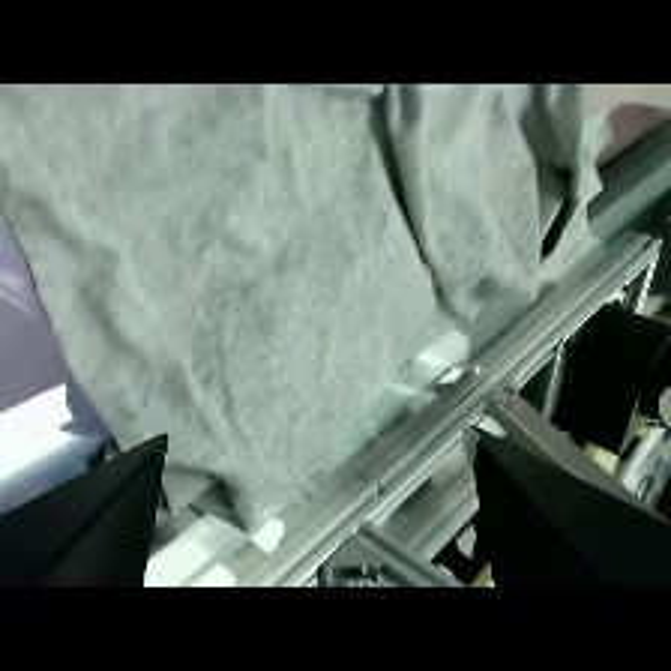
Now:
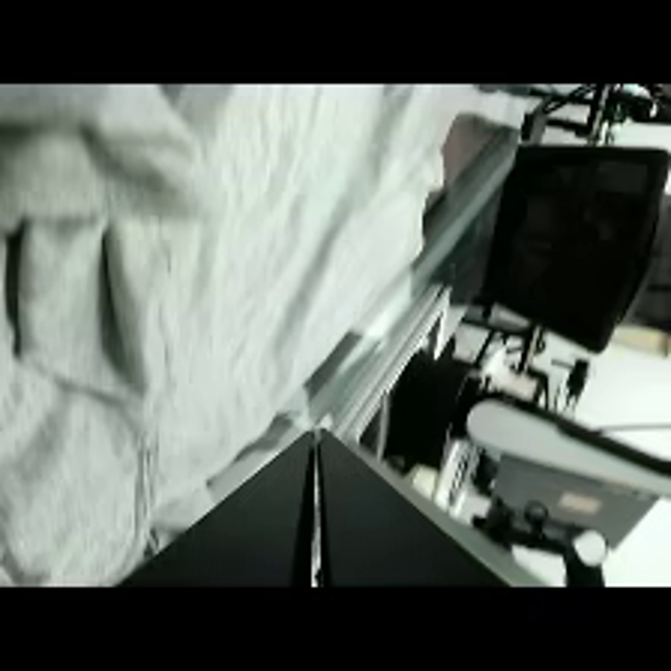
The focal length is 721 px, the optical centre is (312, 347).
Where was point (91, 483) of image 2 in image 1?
[128, 301]
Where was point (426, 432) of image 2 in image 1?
[609, 399]
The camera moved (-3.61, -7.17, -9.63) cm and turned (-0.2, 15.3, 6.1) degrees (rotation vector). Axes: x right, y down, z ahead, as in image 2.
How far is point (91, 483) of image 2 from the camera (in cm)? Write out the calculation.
Match in image 1: (128, 301)
Lens distortion: small
Corrected for the turn = (128, 301) rotated by (0.2, -15.3, -6.1) degrees = (-102, 326)
Disparity in x = -102 - 91 = -193 px
Pixels from centre = -102 - 312 = -414 px
Depth = (focal length × move right - pixels from centre × move ahead) / disparity = (721 × (-3.61) - (-414) × (-9.63)) / (-193) = (-2602.81 - 3986.82) / (-193) = -6589.63 / (-193) = 34.1 cm
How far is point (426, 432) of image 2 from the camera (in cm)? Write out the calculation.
Match in image 1: (609, 399)
Lens distortion: small
Corrected for the turn = (609, 399) rotated by (0.2, -15.3, -6.1) degrees = (405, 373)
Disparity in y = 373 - 432 = -59 px
Pixels from centre = 373 - 347 = 26 px
Depth = (focal length × move down - pixels from centre × move ahead) / disparity = (721 × (-7.17) - 26 × (-9.63)) / (-59) = (-5169.57 - (-250.38)) / (-59) = -4919.19 / (-59) = 83.4 cm
